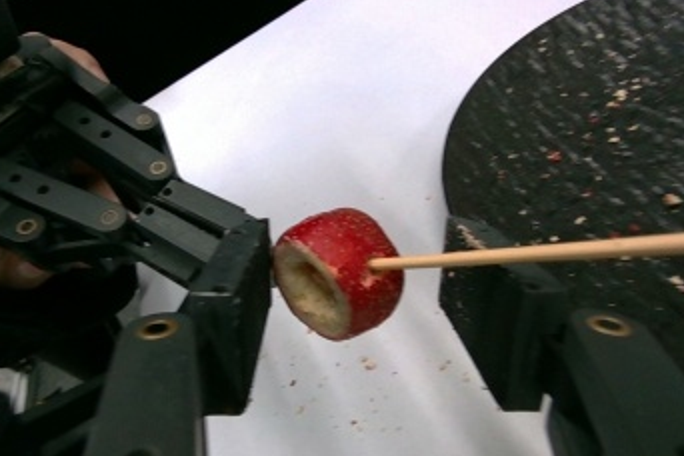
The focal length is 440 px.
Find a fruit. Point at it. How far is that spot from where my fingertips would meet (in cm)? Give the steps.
Where the fingertips would meet: at (361, 255), depth ≈ 11.2 cm
Fruit: at (339, 271), depth ≈ 8.4 cm
Forward = object depth - fingertip depth = 8.4 - 11.2 = -2.8 cm
Right of the fingertips ≈ -0.7 cm
Down from the fingertips ≈ 0.1 cm
Total distance = √(forward² + right² + down²) = √((-2.8)² + (-0.7)² + 0.1²) = 2.9 cm
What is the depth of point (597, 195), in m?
0.15
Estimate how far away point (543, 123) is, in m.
0.19
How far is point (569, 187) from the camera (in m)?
0.16
